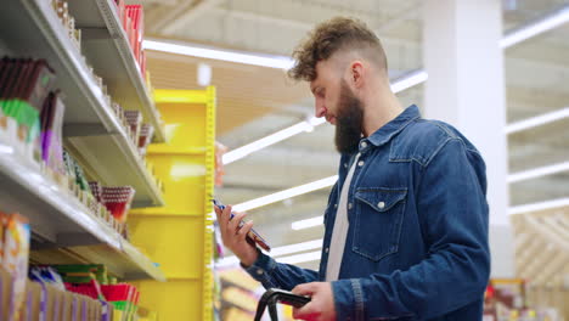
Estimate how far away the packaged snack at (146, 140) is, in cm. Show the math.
Opposite edges: (148, 124), (141, 155)
True span ~ 16.2 cm
Span in the image = sqrt((148 - 141)**2 + (155 - 124)**2) = 32 px
Focal length ~ 780 px
Distance = focal length * true span / span in the image = 780 * 16.2 / 32 = 394.9 cm
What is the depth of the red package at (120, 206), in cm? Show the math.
Opposite edges: (120, 186), (120, 222)
True span ~ 15.6 cm
Span in the image = 222 - 186 = 36 px
Distance = focal length * true span / span in the image = 780 * 15.6 / 36 = 338.0 cm
